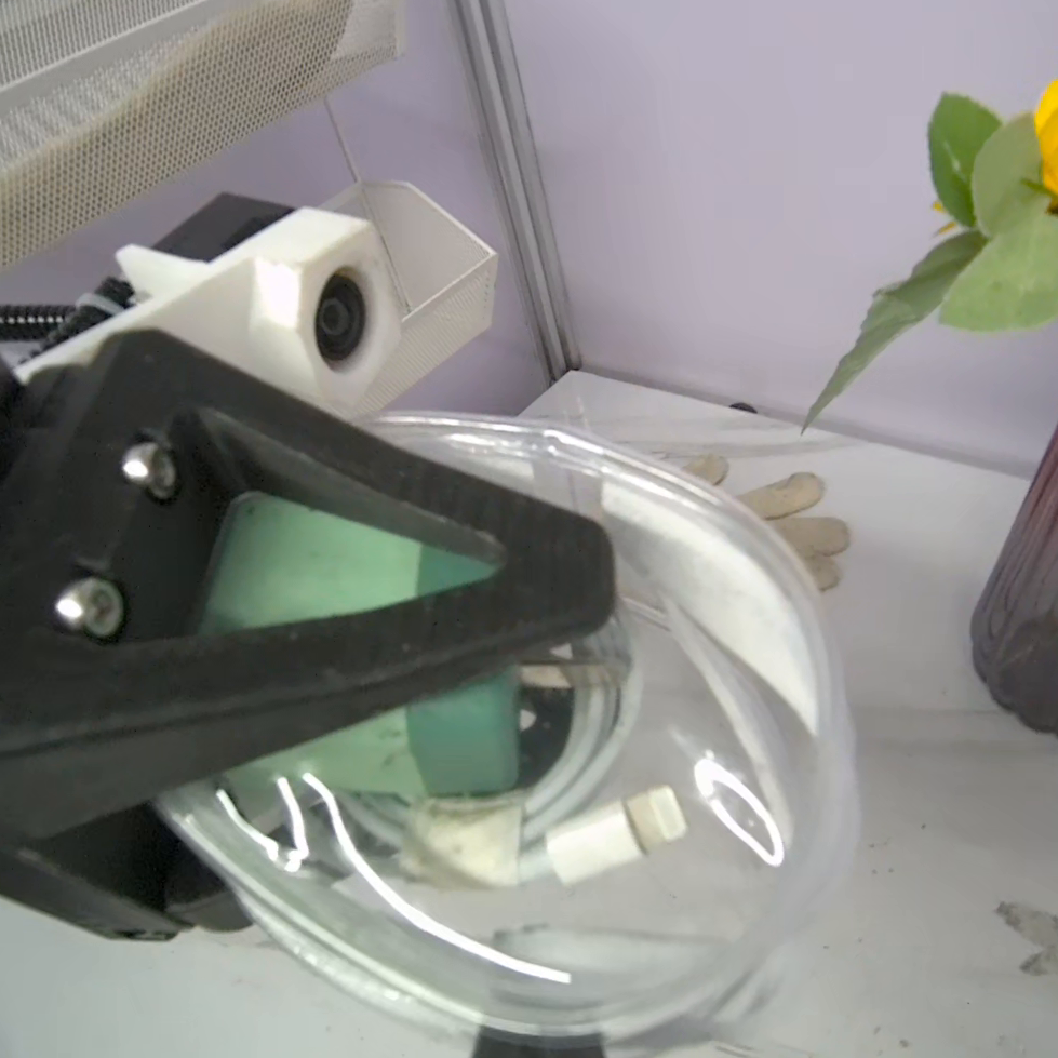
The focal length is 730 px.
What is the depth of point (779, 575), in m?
0.098
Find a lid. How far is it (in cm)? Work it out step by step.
Location: (537, 857)
Edges: (400, 1013), (694, 480)
Apparent size = √((694 - 400)² + (1013 - 480)²) = 609 px
Actual size ≈ 7.8 cm
Depth = focal length × actual size / apparent size = 730 × 7.8 / 609 = 9.3 cm
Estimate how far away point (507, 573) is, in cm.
9.5
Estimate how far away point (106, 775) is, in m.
0.083
